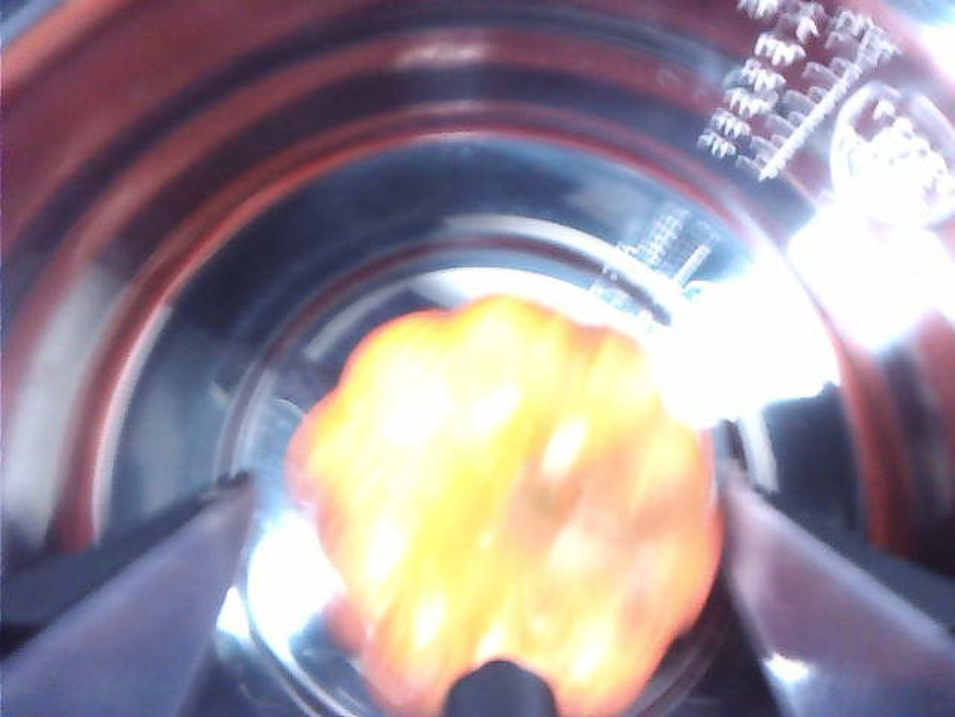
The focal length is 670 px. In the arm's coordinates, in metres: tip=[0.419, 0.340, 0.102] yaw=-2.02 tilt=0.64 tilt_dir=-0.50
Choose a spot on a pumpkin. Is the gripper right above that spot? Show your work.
Pumpkin: at (509, 501)
Spot straight below the gripper: (488, 486)
Gap right in the picture ≈ 0.002 m
Gap up in the picture ≈ -0.005 m
Picture right, in the arm's axes = (cos(yaw), sin(yaw)) = (cos(-2.02), sin(-2.02)) = (-0.434, -0.901)
Picture up, in the arm's axes = (-sin(yaw), cos(yaw)) = (0.901, -0.434)
Move = gap right * picture right + gap up * picture up = 0.002 * (-0.434, -0.901) + (-0.005) * (0.901, -0.434) = (-0.005, 0.000) m
New position = tip + move = (0.419, 0.340) + (-0.005, 0.000) = (0.414, 0.340) m
Distance to move = sqrt((-0.005)^2 + 0.000^2) = 0.005 m
Lined up (within 0.02 m)? 0.005 < 0.02, so yes
